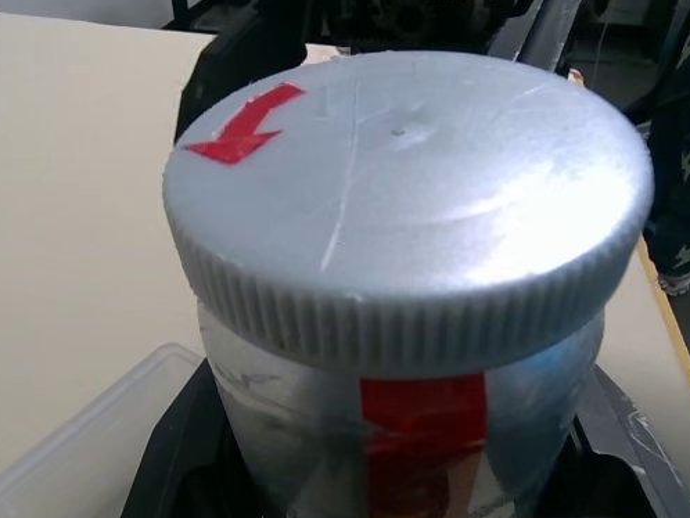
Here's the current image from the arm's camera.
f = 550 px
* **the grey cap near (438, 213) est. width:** 5.3 cm.
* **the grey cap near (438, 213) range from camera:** 5.8 cm.
